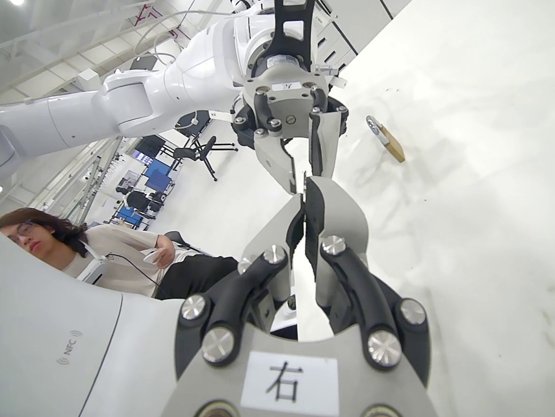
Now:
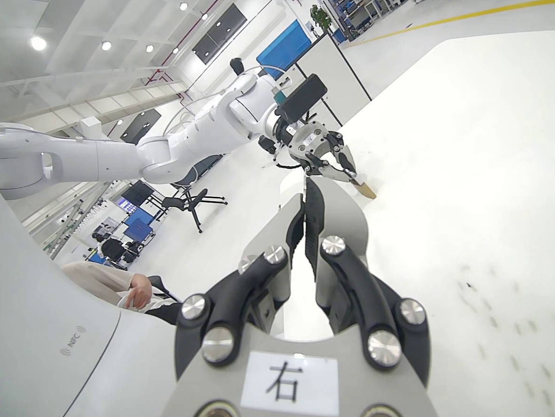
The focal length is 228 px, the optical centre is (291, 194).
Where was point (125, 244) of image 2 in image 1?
[149, 195]
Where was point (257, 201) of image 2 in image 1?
hidden
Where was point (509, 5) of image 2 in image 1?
out of view
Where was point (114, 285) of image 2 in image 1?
[138, 245]
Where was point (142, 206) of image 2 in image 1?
[157, 157]
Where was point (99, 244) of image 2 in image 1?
[124, 197]
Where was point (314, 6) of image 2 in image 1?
out of view
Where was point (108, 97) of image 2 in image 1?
[100, 44]
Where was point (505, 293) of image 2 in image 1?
out of view
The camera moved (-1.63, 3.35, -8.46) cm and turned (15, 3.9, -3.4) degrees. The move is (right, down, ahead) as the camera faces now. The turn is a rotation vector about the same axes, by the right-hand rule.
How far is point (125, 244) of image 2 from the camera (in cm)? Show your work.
In image 1: (149, 195)
Lens distortion: too large to triangulate
Depth by eye ≈ 445.5 cm
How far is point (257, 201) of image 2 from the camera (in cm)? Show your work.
In image 1: hidden, so can't triangulate
Depth by eye ≈ 292.9 cm
